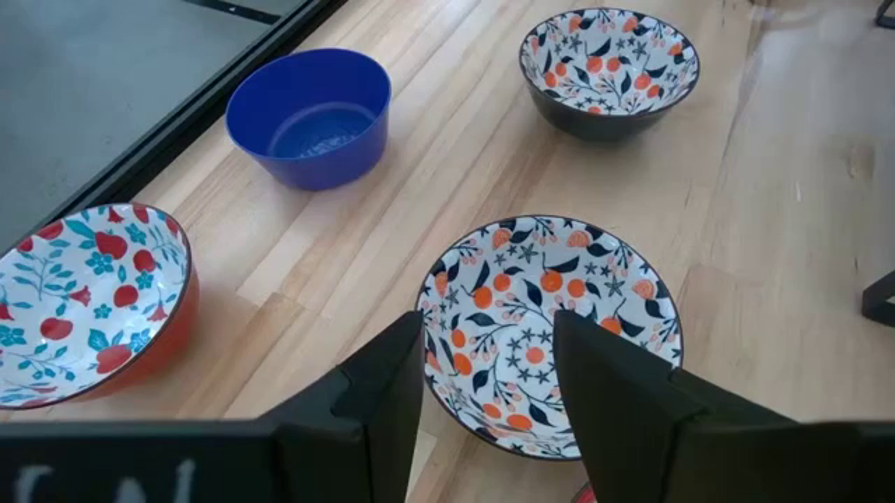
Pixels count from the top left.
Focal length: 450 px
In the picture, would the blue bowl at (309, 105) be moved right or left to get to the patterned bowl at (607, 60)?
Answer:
right
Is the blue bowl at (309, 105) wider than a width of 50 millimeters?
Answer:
yes
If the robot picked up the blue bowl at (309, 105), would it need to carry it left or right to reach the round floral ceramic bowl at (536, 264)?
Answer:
right
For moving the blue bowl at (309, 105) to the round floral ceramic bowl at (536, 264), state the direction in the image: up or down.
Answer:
down
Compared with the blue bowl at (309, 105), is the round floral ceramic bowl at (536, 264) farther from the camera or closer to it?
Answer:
closer
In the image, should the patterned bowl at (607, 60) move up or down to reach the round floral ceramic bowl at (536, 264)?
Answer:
down
